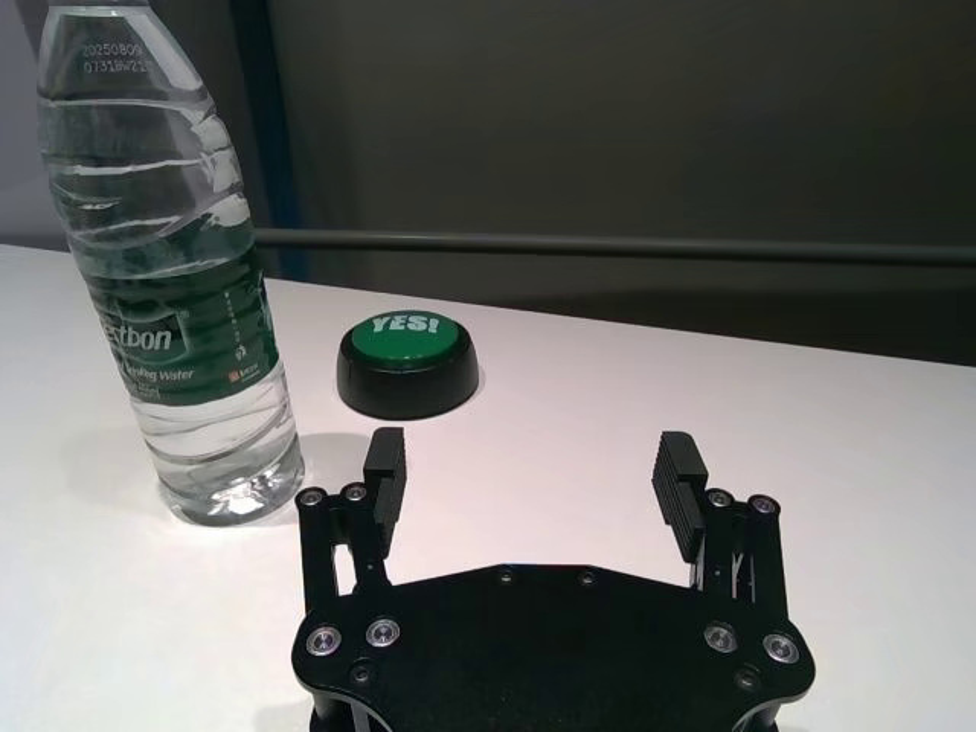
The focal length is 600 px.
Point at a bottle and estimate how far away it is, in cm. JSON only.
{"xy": [138, 153], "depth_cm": 19.2}
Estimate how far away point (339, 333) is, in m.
0.43
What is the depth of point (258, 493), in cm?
27.1
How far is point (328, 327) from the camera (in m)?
0.44
